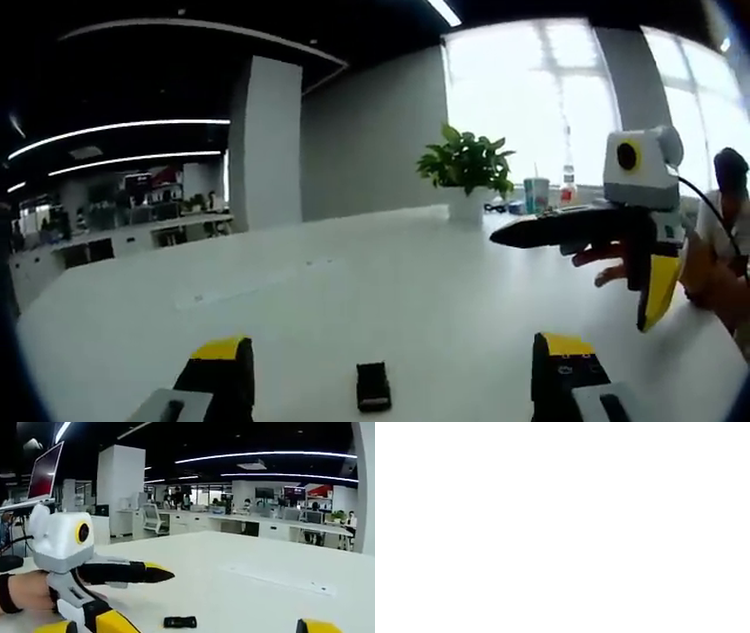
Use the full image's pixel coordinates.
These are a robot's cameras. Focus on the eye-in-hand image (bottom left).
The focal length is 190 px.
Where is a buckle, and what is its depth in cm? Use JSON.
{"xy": [180, 621], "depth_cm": 23.2}
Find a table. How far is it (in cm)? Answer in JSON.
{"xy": [278, 597], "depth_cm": 30.9}
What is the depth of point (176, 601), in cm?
30.2
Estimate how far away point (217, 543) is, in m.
0.797
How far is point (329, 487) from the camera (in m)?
4.074
